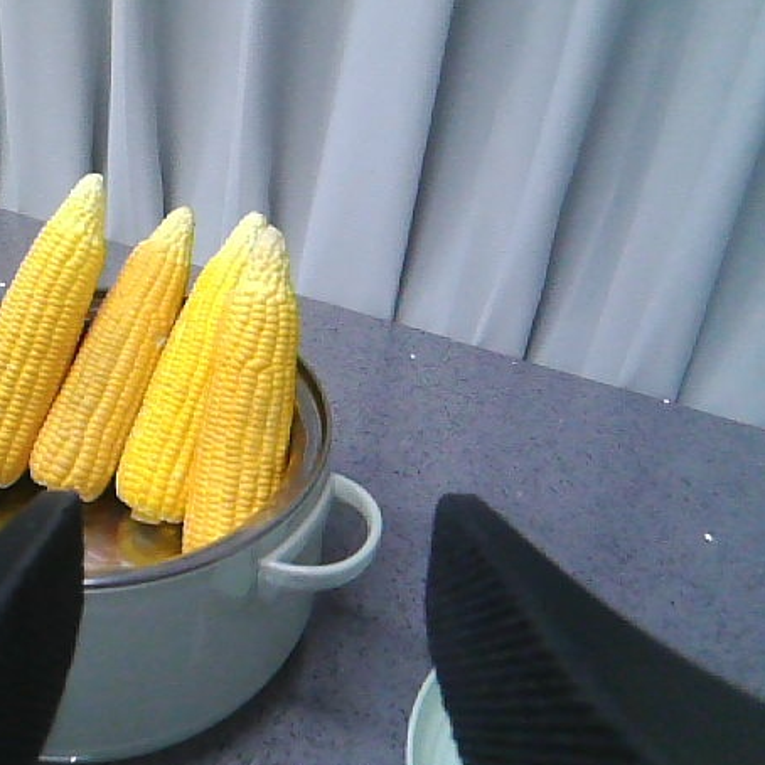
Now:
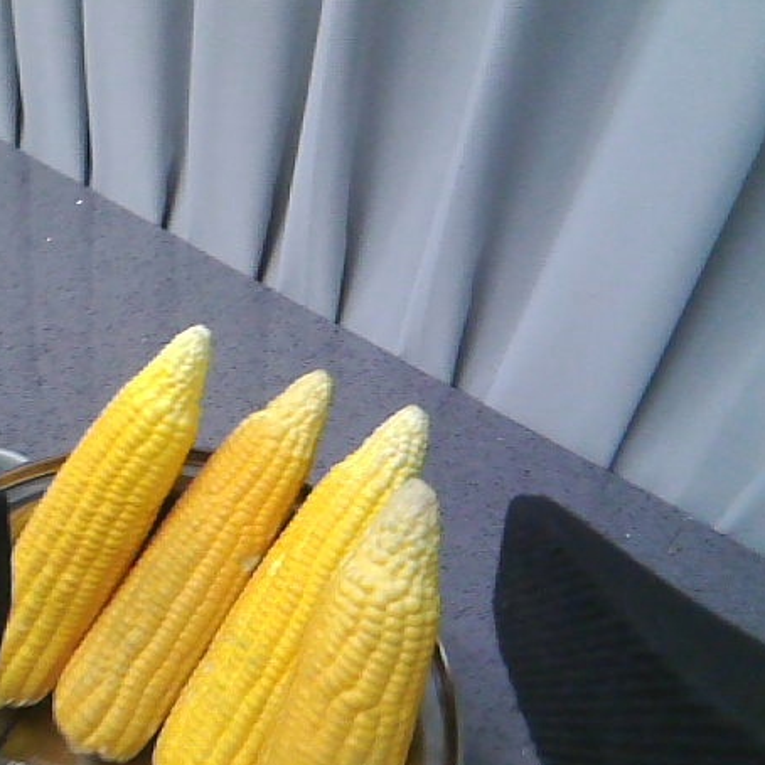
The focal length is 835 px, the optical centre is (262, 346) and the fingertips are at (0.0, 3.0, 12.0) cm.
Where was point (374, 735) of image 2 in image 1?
[272, 386]
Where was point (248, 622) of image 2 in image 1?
[169, 370]
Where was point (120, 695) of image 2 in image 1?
[84, 443]
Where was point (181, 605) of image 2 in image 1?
[117, 373]
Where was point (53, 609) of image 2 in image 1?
[20, 395]
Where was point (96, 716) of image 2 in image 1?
[69, 462]
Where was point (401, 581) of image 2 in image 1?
[272, 285]
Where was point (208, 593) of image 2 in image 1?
[135, 363]
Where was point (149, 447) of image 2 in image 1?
[75, 260]
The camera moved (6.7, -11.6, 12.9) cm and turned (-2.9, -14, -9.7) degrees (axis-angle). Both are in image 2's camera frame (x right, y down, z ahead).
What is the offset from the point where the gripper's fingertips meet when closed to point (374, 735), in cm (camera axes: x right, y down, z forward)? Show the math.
Match in image 1: (272, 386)
Lens distortion: small
Without the rotation = (272, 386) rotated by (2.9, 14, 9.7) degrees = (476, 363)
Disparity in y = 363 − 735 = -372 px
Pixels from centre = 363 − 346 = 17 px
Depth = (focal length × move down − pixels from centre × move ahead) ÷ disparity = (835 × (-11.6) − 17 × 12.9) ÷ (-372) = (-9686 − 219.3) ÷ (-372) = -9905.3 ÷ (-372) = 26.6 cm
Right of the camera = (x − centre x) × depth ÷ focal length = (374 − 262) × 26.6 ÷ 835 = 3.6 cm
Down from the camera = (y − centre y) × depth ÷ focal length = (735 − 346) × 26.6 ÷ 835 = 12.4 cm
Offset = (right, down, depth) − fingertips = (3.6, 12.4, 26.6) − (0.0, 3.0, 12.0) = (3.6, 9.4, 14.6) cm
Would closing now pinch that exact spot? no
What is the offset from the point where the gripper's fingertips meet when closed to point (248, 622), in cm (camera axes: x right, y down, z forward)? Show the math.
Match in image 1: (169, 370)
Lens distortion: small
Without the rotation = (169, 370) rotated by (2.9, 14, 9.7) degrees = (374, 329)
Disparity in y = 329 − 622 = -293 px
Pixels from centre = 329 − 346 = -17 px
Depth = (focal length × move down − pixels from centre × move ahead) ÷ disparity = (835 × (-11.6) − (-17) × 12.9) ÷ (-293) = (-9686 − (-219.3)) ÷ (-293) = -9466.7 ÷ (-293) = 32.3 cm
Right of the camera = (x − centre x) × depth ÷ focal length = (248 − 262) × 32.3 ÷ 835 = -0.5 cm
Down from the camera = (y − centre y) × depth ÷ focal length = (622 − 346) × 32.3 ÷ 835 = 10.7 cm
Offset = (right, down, depth) − fingertips = (-0.5, 10.7, 32.3) − (0.0, 3.0, 12.0) = (-0.5, 7.7, 20.3) cm
Would closing now pinch that exact spot? no
